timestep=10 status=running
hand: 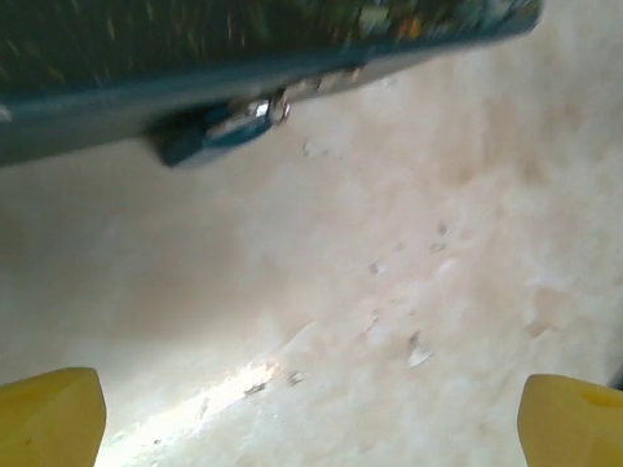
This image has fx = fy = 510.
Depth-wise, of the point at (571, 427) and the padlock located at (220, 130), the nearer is the point at (571, 427).
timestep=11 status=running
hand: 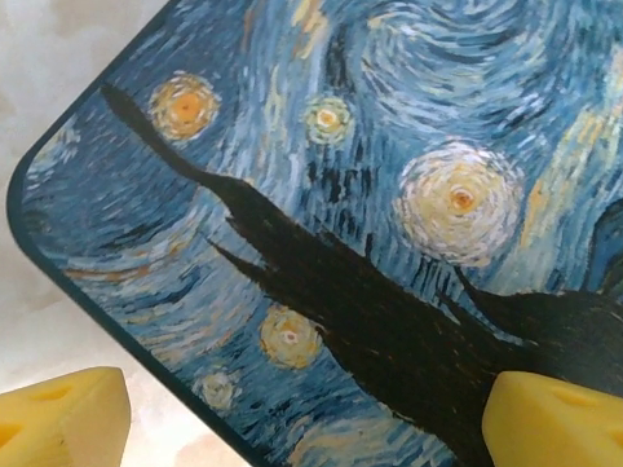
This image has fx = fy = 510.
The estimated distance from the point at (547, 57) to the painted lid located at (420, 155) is 32 mm.
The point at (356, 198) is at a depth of 95 mm.
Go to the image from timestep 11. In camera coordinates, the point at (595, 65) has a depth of 97 mm.
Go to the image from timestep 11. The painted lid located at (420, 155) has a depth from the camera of 95 mm.
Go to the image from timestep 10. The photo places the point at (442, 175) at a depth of 234 mm.
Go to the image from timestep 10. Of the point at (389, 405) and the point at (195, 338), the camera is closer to the point at (195, 338).
